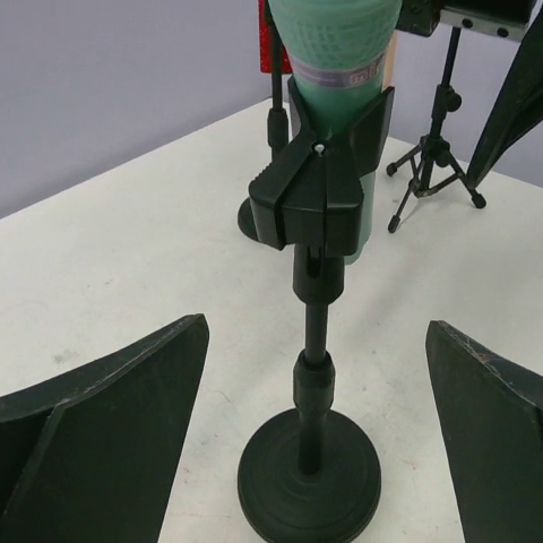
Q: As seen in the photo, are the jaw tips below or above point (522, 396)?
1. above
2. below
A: 1.
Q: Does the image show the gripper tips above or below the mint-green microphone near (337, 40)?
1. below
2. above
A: 1.
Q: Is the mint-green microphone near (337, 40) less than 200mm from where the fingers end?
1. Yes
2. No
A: 1.
